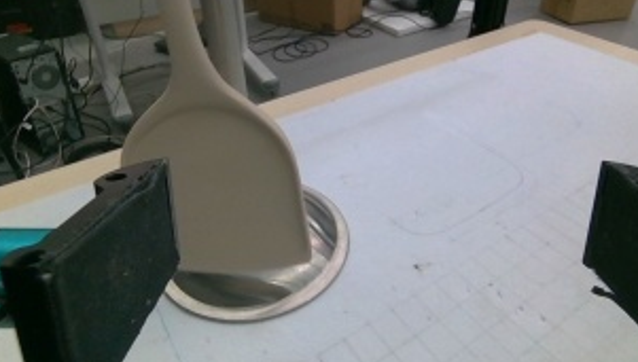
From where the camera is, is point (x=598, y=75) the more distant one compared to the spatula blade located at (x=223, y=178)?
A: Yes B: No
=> A
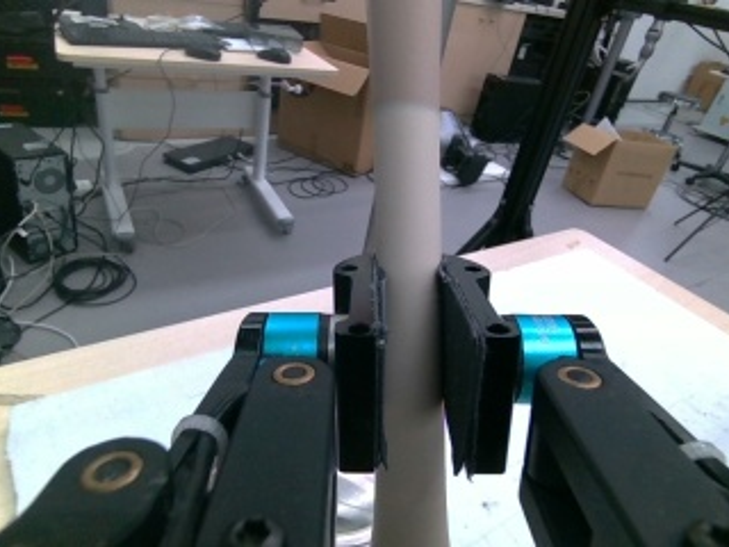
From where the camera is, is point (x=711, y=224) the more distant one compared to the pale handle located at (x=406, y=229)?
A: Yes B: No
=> A
